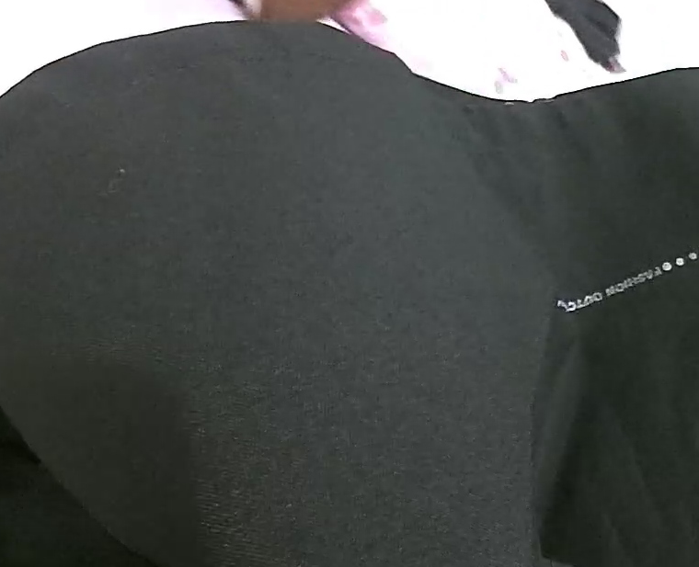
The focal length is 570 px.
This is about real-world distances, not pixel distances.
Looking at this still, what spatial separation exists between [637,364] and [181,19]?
69.9 cm

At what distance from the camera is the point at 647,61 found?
118.9 cm

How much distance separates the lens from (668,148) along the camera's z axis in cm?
18.5

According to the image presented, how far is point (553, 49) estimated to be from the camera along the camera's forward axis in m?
0.98

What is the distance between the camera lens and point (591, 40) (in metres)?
1.06

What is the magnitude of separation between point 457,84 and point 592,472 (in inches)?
33.66

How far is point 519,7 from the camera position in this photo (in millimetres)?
949

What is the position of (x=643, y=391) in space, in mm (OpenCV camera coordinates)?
(95, 33, 165)

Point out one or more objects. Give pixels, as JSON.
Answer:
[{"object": "large black garment", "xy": [335, 308]}]

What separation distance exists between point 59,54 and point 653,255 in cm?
61.9

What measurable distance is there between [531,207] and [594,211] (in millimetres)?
26

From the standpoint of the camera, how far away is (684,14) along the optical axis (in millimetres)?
1116

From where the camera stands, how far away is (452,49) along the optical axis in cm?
88.4

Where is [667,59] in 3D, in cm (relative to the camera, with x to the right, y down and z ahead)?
(77.3, -62.8, 124.3)

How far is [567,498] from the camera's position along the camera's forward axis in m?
0.15
